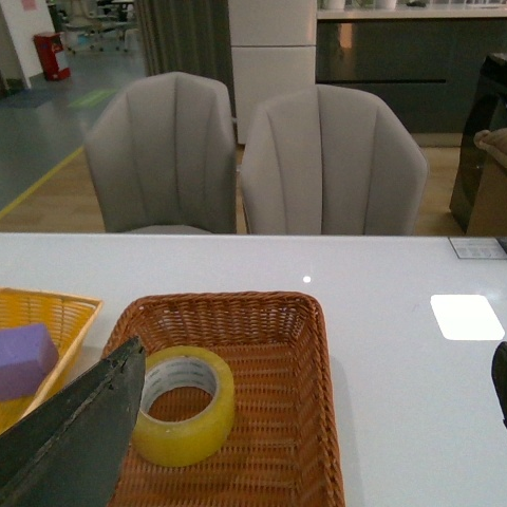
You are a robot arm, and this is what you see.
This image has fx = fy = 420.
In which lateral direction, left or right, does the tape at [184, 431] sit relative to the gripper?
left

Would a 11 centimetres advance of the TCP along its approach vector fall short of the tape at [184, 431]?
yes

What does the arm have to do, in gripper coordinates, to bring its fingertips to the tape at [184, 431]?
left by 10.2 centimetres / down by 26.6 centimetres / forward by 18.2 centimetres

